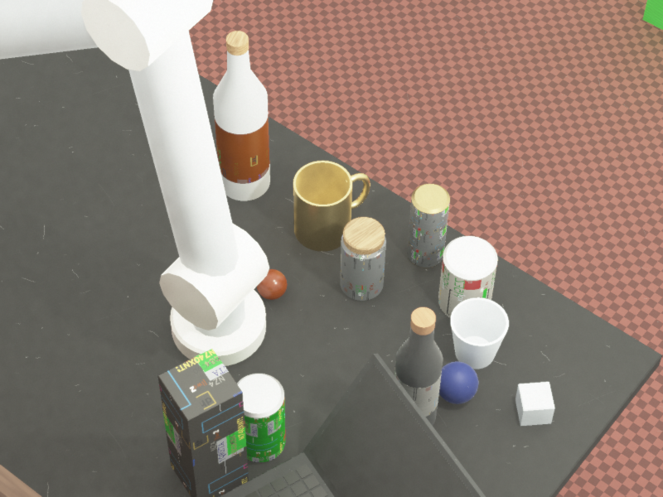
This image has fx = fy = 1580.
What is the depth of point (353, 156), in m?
3.610
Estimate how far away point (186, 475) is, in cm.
200.4
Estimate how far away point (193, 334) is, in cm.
215.5
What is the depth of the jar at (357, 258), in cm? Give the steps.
True size ≈ 6.0 cm
Endpoints: (340, 258), (384, 259)
Apparent size = √((384 - 340)² + (259 - 258)²) = 44 px
Depth = focal length · true size / apparent size = 1580 · 6.0 / 44 = 215.5 cm
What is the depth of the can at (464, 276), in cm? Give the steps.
True size ≈ 7.3 cm
Endpoints: (440, 274), (494, 280)
Apparent size = √((494 - 440)² + (280 - 274)²) = 54 px
Depth = focal length · true size / apparent size = 1580 · 7.3 / 54 = 213.6 cm
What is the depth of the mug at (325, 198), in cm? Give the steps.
True size ≈ 12.9 cm
Endpoints: (307, 248), (339, 165)
Apparent size = √((339 - 307)² + (248 - 165)²) = 89 px
Depth = focal length · true size / apparent size = 1580 · 12.9 / 89 = 229.0 cm
